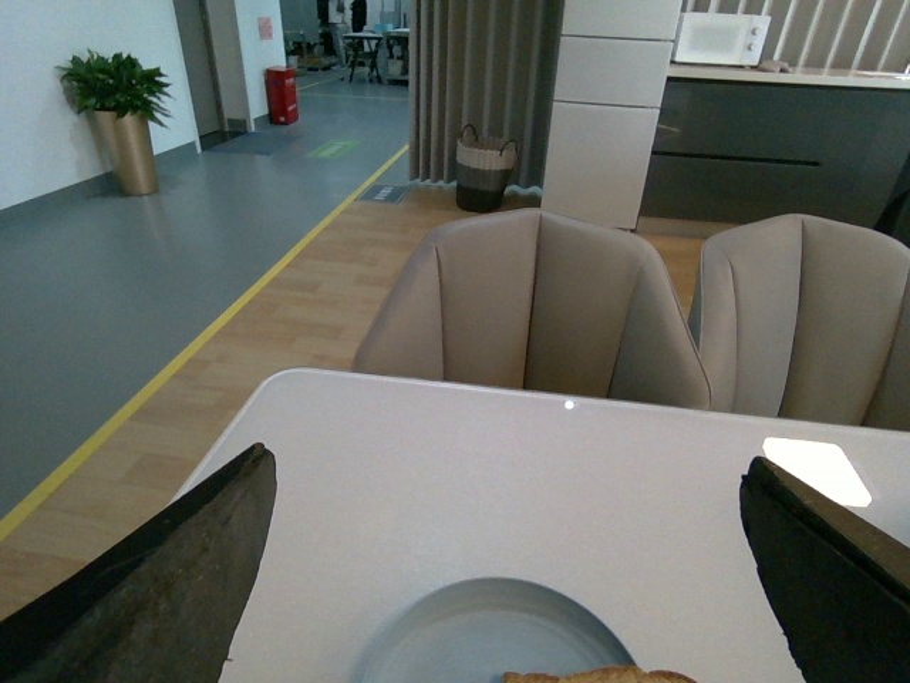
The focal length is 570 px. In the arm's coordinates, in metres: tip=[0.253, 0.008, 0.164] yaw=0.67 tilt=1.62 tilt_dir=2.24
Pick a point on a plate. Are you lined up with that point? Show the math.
Plate: pixel (455, 635)
Where the gripper would land if lowered vertically: below the picture
Error right in the picture ≈ 0.004 m
Error up in the picture ≈ 0.209 m
Picture right, in the arm's axes = (cos(yaw), sin(yaw)) = (cos(0.67), sin(0.67)) = (0.784, 0.621)
Picture up, in the arm's axes = (-sin(yaw), cos(yaw)) = (-0.621, 0.784)
Move = error right × picture right + error up × picture up = 0.004 × (0.784, 0.621) + 0.209 × (-0.621, 0.784) = (-0.127, 0.166) m
New position = tip + move = (0.253, 0.008) + (-0.127, 0.166) = (0.126, 0.174) m
Distance to move = √((-0.127)² + 0.166²) = 0.209 m
Lined up (within 0.02 m)? 0.209 ≥ 0.02, so no
